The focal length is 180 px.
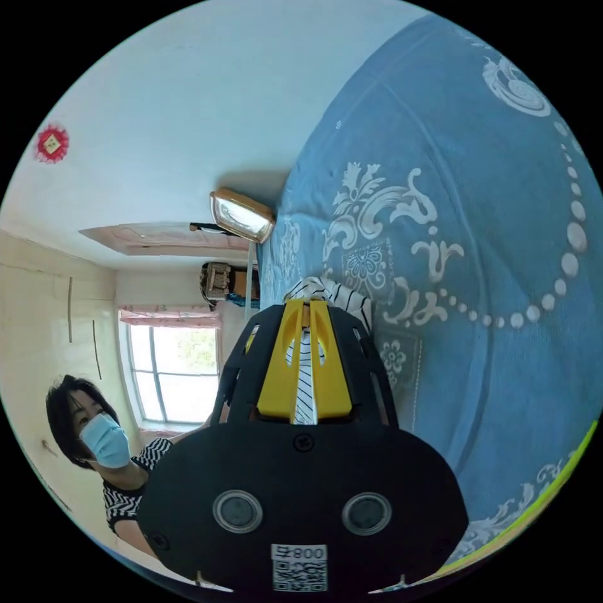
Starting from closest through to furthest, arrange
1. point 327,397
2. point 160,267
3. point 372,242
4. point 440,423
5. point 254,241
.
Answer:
point 327,397
point 440,423
point 372,242
point 254,241
point 160,267

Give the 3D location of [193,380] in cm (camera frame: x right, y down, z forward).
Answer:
(-263.2, 188.1, 360.0)

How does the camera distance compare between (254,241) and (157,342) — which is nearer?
(254,241)

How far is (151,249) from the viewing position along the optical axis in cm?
208.1

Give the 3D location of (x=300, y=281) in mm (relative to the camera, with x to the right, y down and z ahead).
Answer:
(-2, -62, 540)

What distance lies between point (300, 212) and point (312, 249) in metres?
0.20

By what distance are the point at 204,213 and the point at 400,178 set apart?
140.3 centimetres

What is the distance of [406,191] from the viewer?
0.633 ft

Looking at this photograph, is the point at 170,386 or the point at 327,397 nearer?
the point at 327,397

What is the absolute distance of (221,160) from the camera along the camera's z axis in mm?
640

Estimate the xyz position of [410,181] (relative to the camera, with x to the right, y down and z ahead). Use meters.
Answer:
(0.147, -0.166, 0.184)

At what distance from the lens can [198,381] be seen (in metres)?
3.64

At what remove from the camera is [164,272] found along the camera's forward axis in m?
3.11

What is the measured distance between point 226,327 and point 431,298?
3.93 meters

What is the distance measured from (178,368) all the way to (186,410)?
3.973ft

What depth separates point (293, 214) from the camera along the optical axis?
66.5cm

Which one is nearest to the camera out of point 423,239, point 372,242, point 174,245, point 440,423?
point 440,423

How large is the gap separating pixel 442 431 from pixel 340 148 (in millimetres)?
563

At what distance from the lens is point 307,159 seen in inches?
21.01

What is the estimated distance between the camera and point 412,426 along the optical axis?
0.16 meters

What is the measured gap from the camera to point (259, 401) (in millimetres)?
60

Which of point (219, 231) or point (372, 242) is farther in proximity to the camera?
point (219, 231)

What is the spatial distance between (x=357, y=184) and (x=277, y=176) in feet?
2.26
